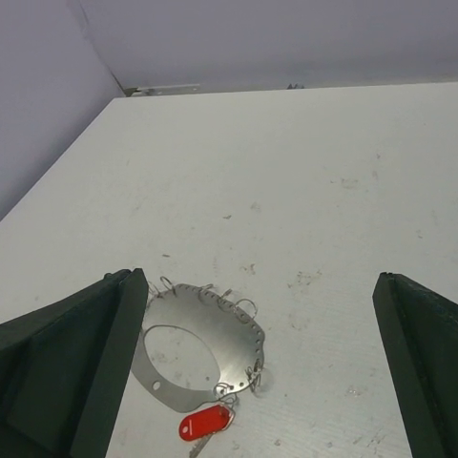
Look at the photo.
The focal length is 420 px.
The lateral correction needed for the red key is to the left.
Along the gripper's pointing direction, the red key lies ahead of the fingertips by 0.023 metres.
